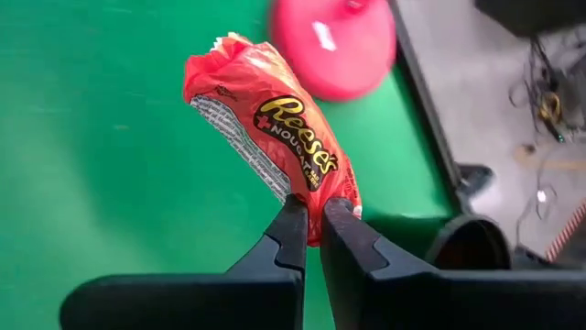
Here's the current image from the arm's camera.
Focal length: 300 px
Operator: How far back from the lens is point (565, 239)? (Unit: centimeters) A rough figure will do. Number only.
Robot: 242
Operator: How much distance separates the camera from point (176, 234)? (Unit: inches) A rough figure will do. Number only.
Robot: 10
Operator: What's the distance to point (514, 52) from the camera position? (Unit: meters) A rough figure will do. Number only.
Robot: 2.11
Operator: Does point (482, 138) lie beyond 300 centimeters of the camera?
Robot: nope
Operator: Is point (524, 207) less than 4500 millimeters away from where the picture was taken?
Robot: yep
